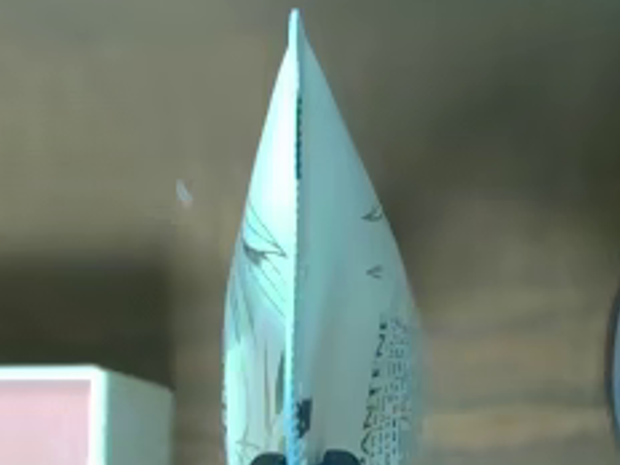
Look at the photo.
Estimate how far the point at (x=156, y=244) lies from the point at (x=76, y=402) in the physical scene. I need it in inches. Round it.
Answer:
3 inches.
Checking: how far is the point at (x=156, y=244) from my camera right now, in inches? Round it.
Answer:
15 inches.
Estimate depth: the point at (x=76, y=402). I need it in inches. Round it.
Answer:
14 inches.
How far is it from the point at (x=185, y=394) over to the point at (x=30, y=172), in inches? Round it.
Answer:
5 inches.
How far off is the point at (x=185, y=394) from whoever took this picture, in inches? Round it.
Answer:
14 inches.
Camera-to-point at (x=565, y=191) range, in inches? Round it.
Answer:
14 inches.
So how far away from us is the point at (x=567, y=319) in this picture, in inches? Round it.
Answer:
14 inches.
